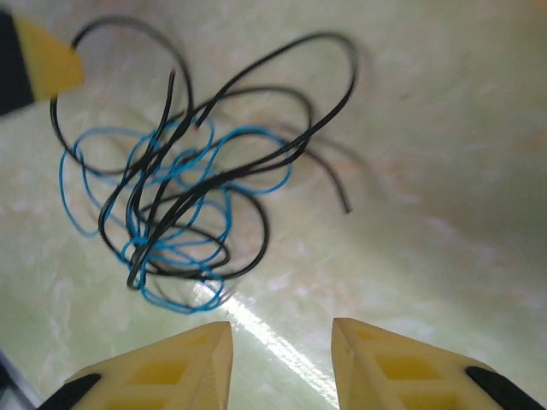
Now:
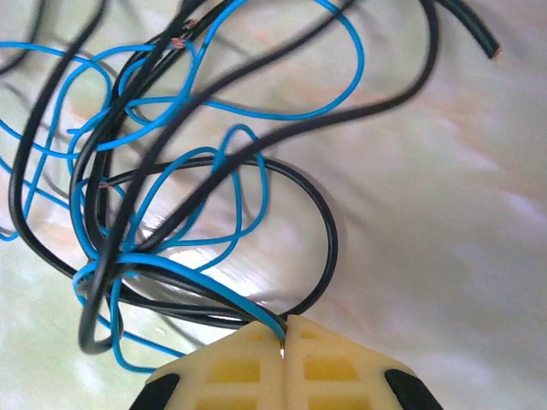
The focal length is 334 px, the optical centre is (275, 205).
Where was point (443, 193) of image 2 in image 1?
[385, 217]
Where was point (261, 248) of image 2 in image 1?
[282, 257]
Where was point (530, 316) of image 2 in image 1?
[443, 288]
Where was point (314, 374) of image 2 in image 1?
on the gripper
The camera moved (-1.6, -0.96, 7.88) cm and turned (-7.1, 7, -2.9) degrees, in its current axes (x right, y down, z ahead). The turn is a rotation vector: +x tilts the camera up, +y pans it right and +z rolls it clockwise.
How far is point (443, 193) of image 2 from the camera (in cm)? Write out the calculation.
Match in image 1: (385, 217)
Lens distortion: small
With the camera's turn undone = (385, 217) rotated by (7.1, -7, 2.9) degrees = (342, 180)
Parallax in x = 342 - 443 = -101 px
Pixels from centre = 342 - 275 = 67 px
Depth = (focal length * move right - pixels from centre * move ahead) / parallax = (334 * (-1.6) - 67 * 7.88) / (-101) = (-534.4 - 527.96) / (-101) = -1062.36 / (-101) = 10.5 cm
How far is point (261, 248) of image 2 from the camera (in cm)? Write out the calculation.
Match in image 1: (282, 257)
Lens distortion: small
With the camera's turn undone = (282, 257) rotated by (7.1, -7, 2.9) degrees = (240, 215)
Parallax in y = 215 - 248 = -33 px
Pixels from centre = 215 - 205 = 10 px
Depth = (focal length * move down - pixels from centre * move ahead) / parallax = (334 * (-0.96) - 10 * 7.88) / (-33) = (-320.64 - 78.8) / (-33) = -399.44 / (-33) = 12.1 cm
